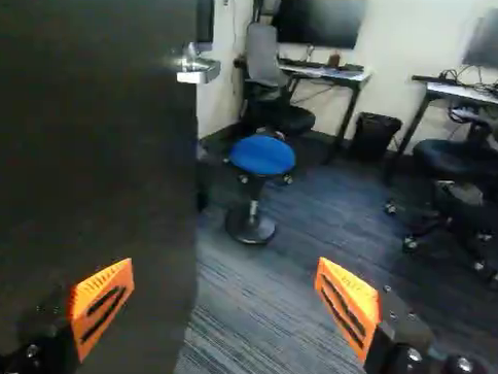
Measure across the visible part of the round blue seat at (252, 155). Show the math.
Actual span ≈ 32.2 cm
Edge pixels: (229, 155), (294, 155)
Span in the image = 294 − 229 = 65 px
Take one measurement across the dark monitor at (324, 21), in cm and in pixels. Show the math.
Actual span ≈ 76.4 cm
Edge pixels: (275, 18), (360, 24)
Span in the image = √((360 − 275)² + (24 − 18)²) = 85 px
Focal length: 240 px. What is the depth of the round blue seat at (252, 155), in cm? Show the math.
Depth = focal length × actual span / span in the image = 240 × 32.2 / 65 = 118.9 cm
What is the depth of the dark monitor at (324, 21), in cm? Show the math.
Depth = focal length × actual span / span in the image = 240 × 76.4 / 85 = 215.7 cm
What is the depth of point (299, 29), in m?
2.298
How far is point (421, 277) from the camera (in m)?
1.338
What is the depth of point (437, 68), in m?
2.014
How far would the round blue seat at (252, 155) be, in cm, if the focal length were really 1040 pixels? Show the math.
Depth = focal length × actual span / span in the image = 1040 × 32.2 / 65 = 515.2 cm
